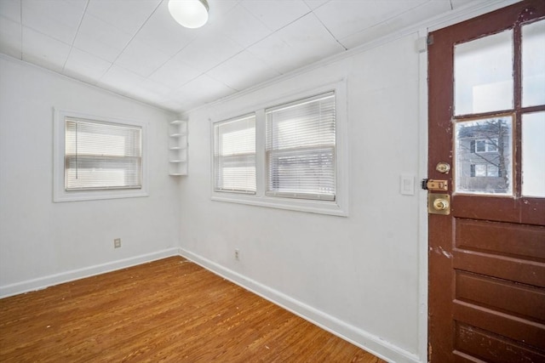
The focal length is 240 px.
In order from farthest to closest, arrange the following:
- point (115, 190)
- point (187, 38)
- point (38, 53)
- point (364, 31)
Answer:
point (115, 190) > point (38, 53) > point (187, 38) > point (364, 31)

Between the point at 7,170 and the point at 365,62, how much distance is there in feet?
12.5

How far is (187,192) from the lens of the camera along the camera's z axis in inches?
150

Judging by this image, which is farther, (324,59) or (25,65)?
(25,65)

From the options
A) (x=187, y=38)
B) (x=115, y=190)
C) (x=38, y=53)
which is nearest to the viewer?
(x=187, y=38)

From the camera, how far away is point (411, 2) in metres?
1.40

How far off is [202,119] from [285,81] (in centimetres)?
159

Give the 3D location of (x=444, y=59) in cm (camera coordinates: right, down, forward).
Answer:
(107, -76, 147)

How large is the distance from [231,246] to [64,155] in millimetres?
2390

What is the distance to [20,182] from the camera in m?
2.69

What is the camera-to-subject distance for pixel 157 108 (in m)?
3.74

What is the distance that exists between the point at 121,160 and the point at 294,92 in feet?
9.03

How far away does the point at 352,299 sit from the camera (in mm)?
1899

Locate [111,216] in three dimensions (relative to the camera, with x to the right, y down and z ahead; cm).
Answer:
(-228, 49, 334)

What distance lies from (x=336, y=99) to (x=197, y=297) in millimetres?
2463

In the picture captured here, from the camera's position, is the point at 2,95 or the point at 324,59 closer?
the point at 324,59

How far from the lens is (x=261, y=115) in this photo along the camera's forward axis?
2.60m

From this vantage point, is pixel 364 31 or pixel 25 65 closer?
pixel 364 31

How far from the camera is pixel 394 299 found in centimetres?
168

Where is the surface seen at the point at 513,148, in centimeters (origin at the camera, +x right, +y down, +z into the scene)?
(130, -18, 127)

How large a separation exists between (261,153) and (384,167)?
51.6 inches

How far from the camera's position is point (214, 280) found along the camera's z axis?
3.01 meters

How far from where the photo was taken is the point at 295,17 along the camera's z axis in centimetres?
163
